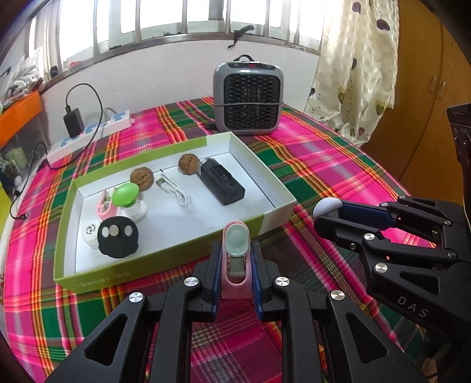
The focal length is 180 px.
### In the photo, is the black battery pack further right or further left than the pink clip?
right

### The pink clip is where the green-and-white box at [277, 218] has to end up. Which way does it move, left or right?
left

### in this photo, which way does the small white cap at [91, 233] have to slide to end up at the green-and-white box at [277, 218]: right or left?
right

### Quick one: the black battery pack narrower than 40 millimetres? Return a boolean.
true

